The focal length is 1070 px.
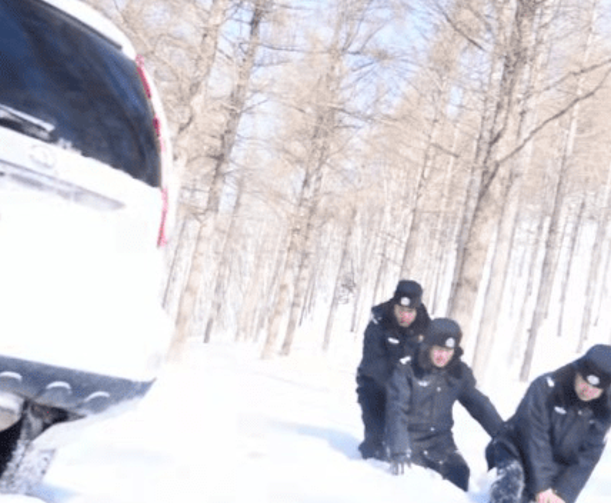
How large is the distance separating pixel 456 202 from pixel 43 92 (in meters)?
20.8

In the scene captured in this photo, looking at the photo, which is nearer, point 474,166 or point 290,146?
point 474,166

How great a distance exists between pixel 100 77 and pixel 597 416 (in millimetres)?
3356

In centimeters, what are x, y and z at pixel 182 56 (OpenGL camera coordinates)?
(-157, 249, -1357)

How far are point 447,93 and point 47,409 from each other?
19757 millimetres

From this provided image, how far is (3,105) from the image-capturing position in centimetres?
289

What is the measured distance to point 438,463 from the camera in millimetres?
6458

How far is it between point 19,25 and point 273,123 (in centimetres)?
1440

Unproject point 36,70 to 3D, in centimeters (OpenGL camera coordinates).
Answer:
(-79, 53, -307)

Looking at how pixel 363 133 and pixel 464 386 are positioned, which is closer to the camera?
pixel 464 386

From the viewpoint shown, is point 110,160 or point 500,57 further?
point 500,57

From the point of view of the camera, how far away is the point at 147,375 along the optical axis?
334 cm

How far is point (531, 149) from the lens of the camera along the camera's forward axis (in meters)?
23.4

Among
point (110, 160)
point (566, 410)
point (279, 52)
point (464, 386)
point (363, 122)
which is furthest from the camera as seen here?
point (363, 122)

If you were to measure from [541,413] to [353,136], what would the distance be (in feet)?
51.5

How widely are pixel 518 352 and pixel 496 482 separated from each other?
1204 inches

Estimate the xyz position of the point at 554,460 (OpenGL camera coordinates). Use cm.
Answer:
(123, -105, -560)

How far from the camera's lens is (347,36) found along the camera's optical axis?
59.9 ft

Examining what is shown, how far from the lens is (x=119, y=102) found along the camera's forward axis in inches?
135

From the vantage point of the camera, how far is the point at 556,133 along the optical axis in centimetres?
2408

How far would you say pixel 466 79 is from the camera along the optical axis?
1956 centimetres

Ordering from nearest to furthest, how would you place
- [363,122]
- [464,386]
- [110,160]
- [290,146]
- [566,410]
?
[110,160]
[566,410]
[464,386]
[363,122]
[290,146]

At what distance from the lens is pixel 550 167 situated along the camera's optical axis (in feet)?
112
